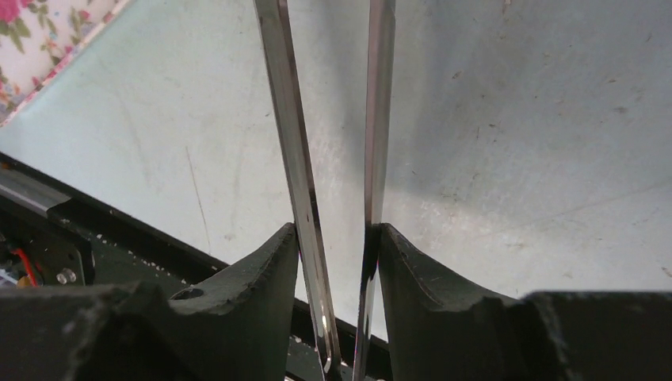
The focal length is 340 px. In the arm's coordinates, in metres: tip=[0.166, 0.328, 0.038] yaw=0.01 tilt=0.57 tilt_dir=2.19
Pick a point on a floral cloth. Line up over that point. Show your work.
Floral cloth: pixel (50, 28)
Going straight down, the gripper lands at: (358, 201)
Gap right in the picture: about -0.179 m
Gap up in the picture: about 0.085 m
Picture right, in the arm's axes = (cos(yaw), sin(yaw)) = (cos(0.01), sin(0.01)) = (1.000, 0.010)
Picture up, in the arm's axes = (-sin(yaw), cos(yaw)) = (-0.010, 1.000)
Move = gap right * picture right + gap up * picture up = -0.179 * (1.000, 0.010) + 0.085 * (-0.010, 1.000) = (-0.180, 0.083) m
Target = tip + move = (0.166, 0.328) + (-0.180, 0.083) = (-0.014, 0.411) m
Distance to move = sqrt((-0.180)^2 + 0.083^2) = 0.198 m
Lined up before moving (within 0.02 m)? 0.198 >= 0.02, so no
